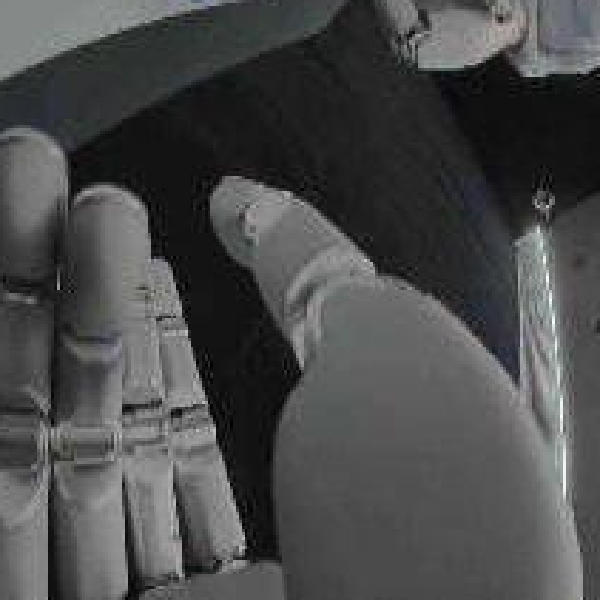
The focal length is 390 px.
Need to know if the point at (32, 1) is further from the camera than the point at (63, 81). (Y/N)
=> N
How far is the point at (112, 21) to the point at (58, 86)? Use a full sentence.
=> A straight line from the point at (112, 21) to the point at (58, 86) would be 6.7 cm long.
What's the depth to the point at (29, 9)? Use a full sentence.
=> The z-distance from the camera to the point at (29, 9) is 13.8 cm.
